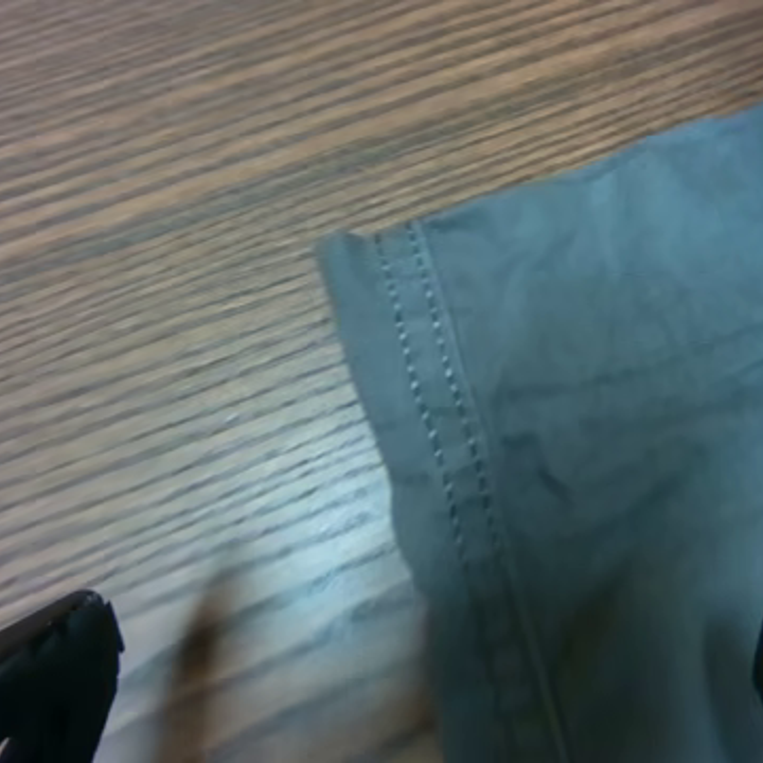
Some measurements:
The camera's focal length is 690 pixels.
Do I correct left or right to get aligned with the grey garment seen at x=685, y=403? right
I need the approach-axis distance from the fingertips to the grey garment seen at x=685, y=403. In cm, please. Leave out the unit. 5.4
